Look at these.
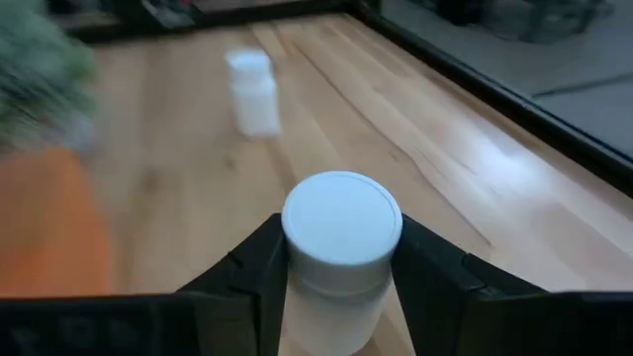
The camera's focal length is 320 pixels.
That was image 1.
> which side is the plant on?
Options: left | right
left
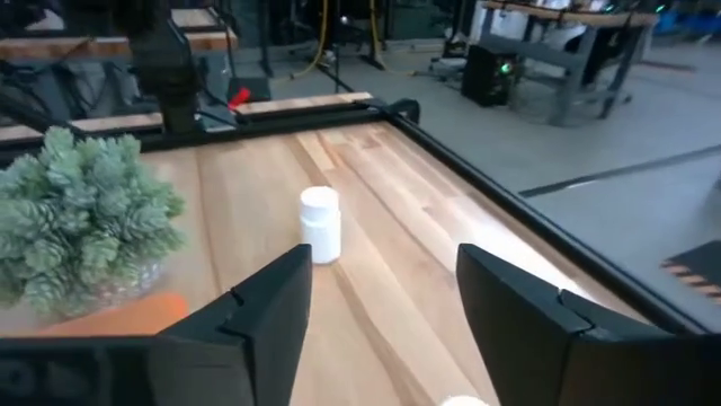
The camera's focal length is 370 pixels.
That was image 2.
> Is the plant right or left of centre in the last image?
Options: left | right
left
